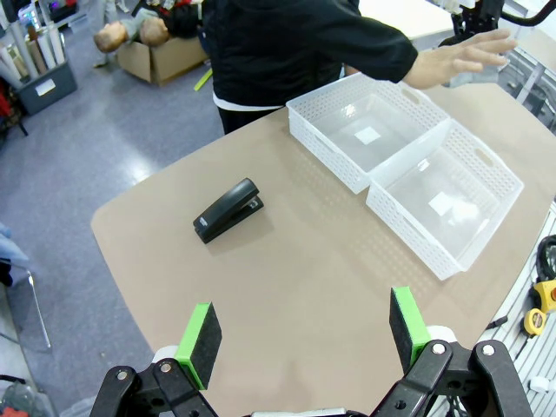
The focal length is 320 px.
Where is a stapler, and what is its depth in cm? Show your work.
Pixel: (228, 209)
Opposite edges: (198, 234), (257, 189)
Size in the image = √((257 - 198)² + (234 - 189)²) = 74 px
Actual size ≈ 11.5 cm
Depth = focal length · actual size / size in the image = 320 · 11.5 / 74 = 49.7 cm
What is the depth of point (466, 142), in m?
0.58
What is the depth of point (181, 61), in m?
2.06
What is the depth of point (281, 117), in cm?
65.3
